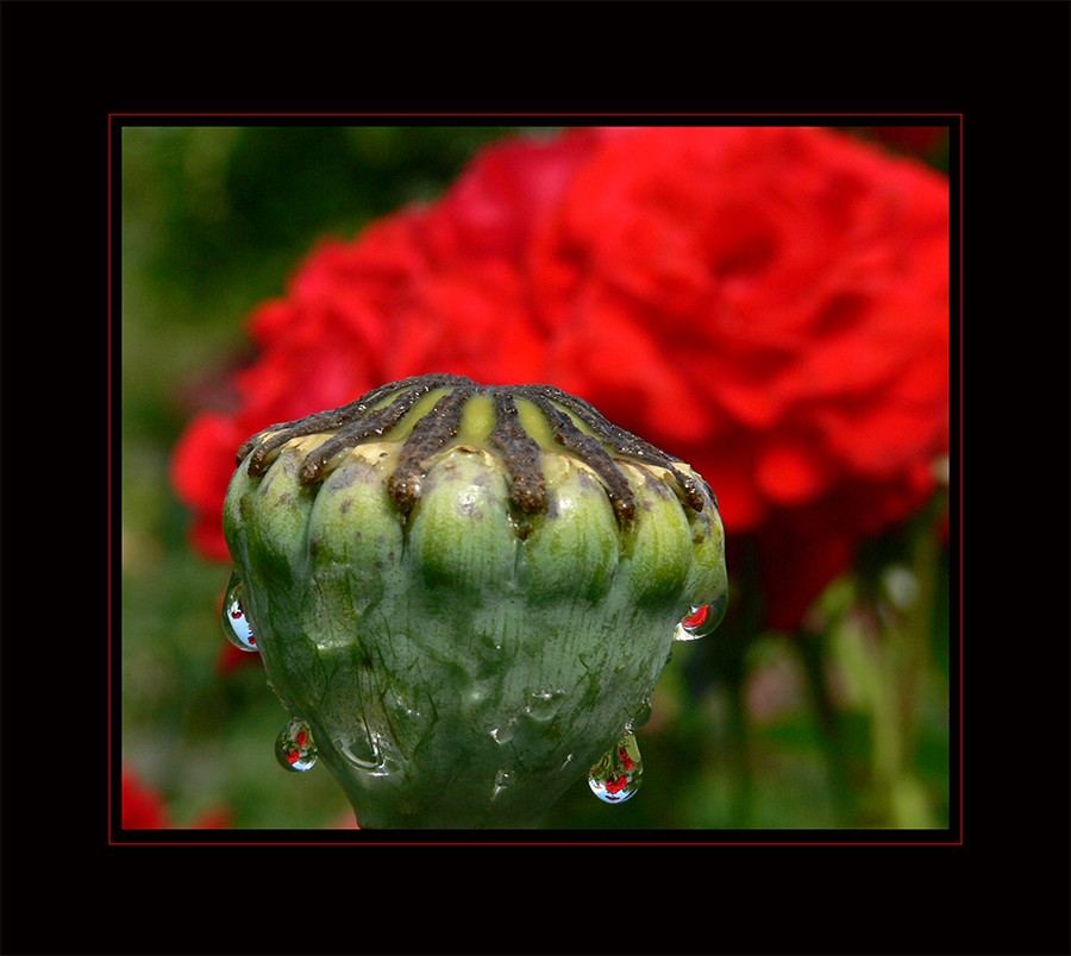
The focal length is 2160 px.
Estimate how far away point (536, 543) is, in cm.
12.3
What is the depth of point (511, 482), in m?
0.124
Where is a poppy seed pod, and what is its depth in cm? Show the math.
Position in the image: (467, 596)
Opposite edges: (235, 582), (724, 607)
Span in pixels = sqrt((724 - 235)^2 + (607 - 582)^2) = 490 px
True span: about 2.9 cm
Distance from the camera = focal length * true span / span in pixels = 2160 * 2.9 / 490 = 12.8 cm
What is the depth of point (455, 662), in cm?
12.7
